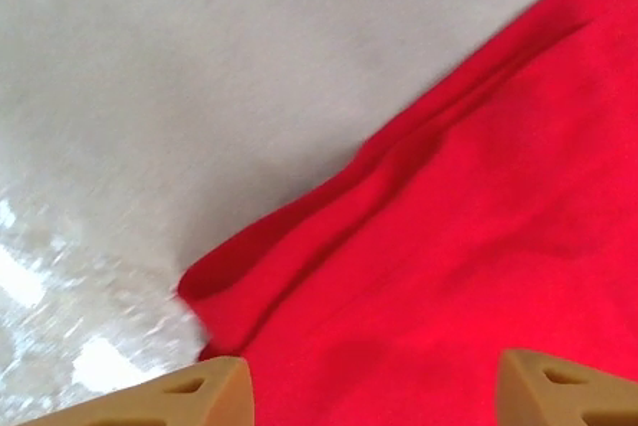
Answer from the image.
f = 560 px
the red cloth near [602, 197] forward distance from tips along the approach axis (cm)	7.3
